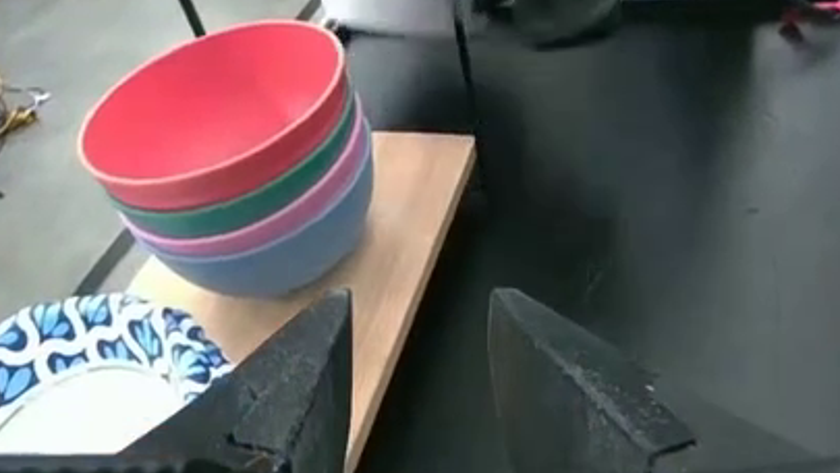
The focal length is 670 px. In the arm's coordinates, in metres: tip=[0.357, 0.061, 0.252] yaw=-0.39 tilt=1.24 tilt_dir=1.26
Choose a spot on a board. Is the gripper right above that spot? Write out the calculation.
Board: pixel (405, 235)
Spot straight below the gripper: below the picture
Error right in the picture ~ -0.030 m
Error up in the picture ~ 0.237 m
Picture right, in the arm's axes = (cos(yaw), sin(yaw)) = (cos(-0.39), sin(-0.39)) = (0.925, -0.380)
Picture up, in the arm's axes = (-sin(yaw), cos(yaw)) = (0.380, 0.925)
Move = error right * picture right + error up * picture up = -0.030 * (0.925, -0.380) + 0.237 * (0.380, 0.925) = (0.062, 0.231) m
Goal = tip + move = (0.357, 0.061) + (0.062, 0.231) = (0.419, 0.292) m
Distance to move = sqrt(0.062**2 + 0.231**2) = 0.239 m
Lined up (within 0.02 m)? 0.239 >= 0.02, so no
